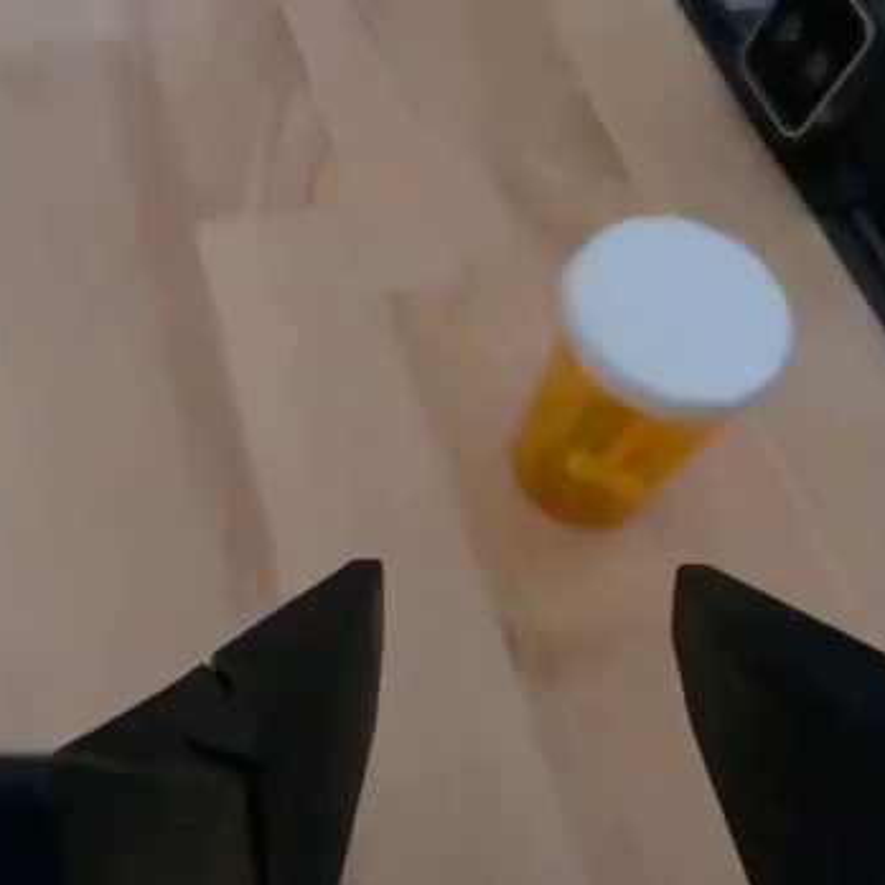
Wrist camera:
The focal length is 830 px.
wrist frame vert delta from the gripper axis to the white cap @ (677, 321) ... 3 cm up
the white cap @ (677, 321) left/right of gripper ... Right
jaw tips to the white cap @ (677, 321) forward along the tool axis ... 6 cm
